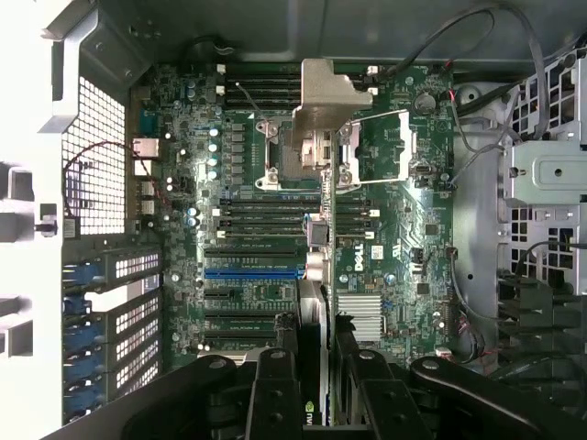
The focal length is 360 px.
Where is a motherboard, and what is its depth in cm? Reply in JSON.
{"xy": [243, 225], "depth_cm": 34.9}
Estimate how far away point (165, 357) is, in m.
0.354
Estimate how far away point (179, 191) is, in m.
0.350
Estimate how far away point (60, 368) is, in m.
0.204
